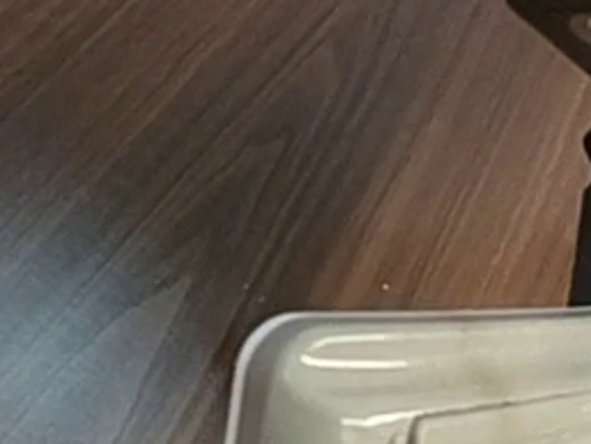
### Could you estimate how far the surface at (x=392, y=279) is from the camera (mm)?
Around 351 millimetres.

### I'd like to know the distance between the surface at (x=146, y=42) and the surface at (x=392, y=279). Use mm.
Around 157 millimetres.

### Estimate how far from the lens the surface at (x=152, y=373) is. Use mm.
Around 295 millimetres.

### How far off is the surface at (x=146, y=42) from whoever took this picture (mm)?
Around 347 millimetres.

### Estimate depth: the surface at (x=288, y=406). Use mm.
Around 114 millimetres.

